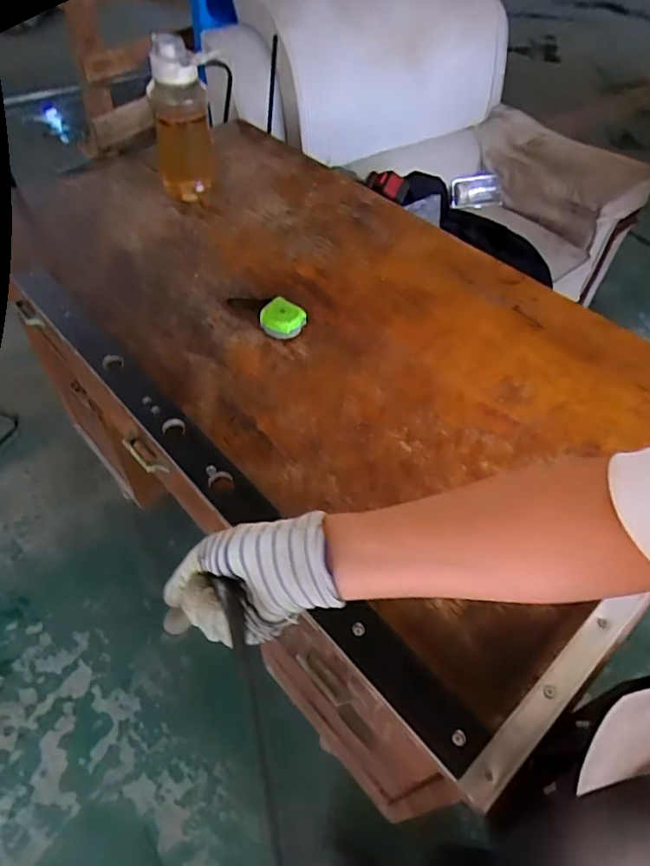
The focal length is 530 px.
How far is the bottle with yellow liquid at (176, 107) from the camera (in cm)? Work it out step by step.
Opposite edges: (167, 34), (192, 202)
True span: about 28.6 cm
Span in the image = sqrt((192 - 167)^2 + (202 - 34)^2) = 170 px
Depth = focal length * true span / span in the image = 530 * 28.6 / 170 = 89.2 cm
